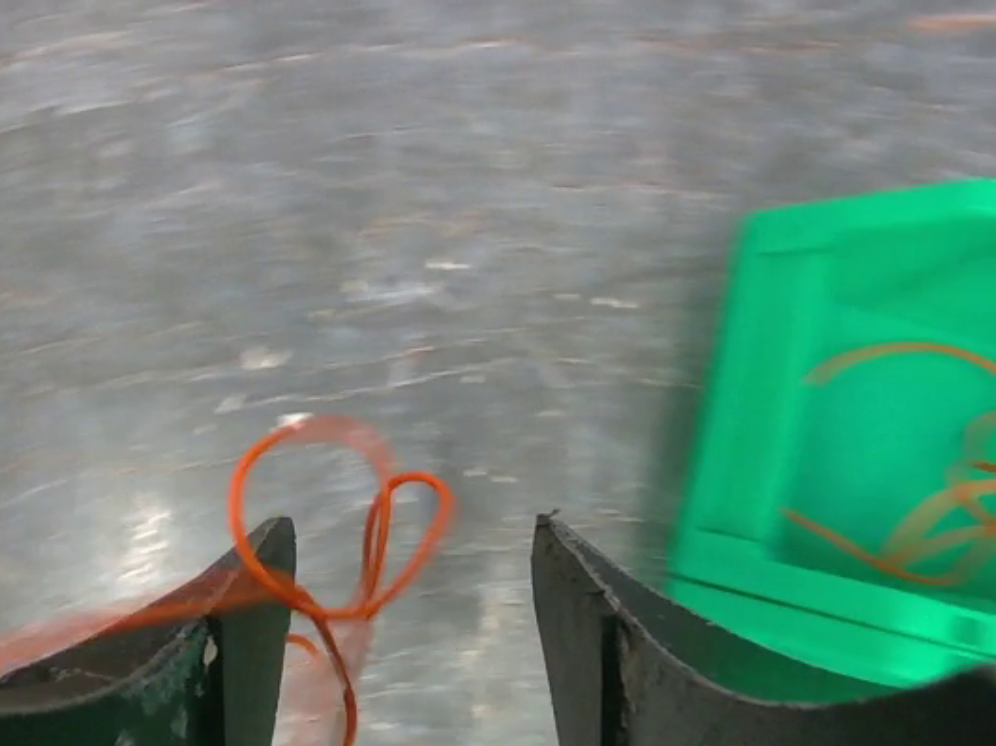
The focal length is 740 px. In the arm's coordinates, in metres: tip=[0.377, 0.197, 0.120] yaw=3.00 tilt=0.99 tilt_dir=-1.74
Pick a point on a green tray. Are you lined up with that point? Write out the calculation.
Green tray: at (923, 263)
Spot straight below the gripper: (402, 535)
Gap right in the picture ≈ 0.157 m
Gap up in the picture ≈ 0.080 m
Picture right, in the arm's axes = (cos(yaw), sin(yaw)) = (cos(3.00), sin(3.00)) = (-0.990, 0.141)
Picture up, in the arm's axes = (-sin(yaw), cos(yaw)) = (-0.141, -0.990)
Move = gap right × picture right + gap up × picture up = 0.157 × (-0.990, 0.141) + 0.080 × (-0.141, -0.990) = (-0.167, -0.057) m
New position = tip + move = (0.377, 0.197) + (-0.167, -0.057) = (0.210, 0.140) m
Length of the move = √((-0.167)² + (-0.057)²) = 0.176 m
Lined up (within 0.02 m)? 0.176 ≥ 0.02, so no
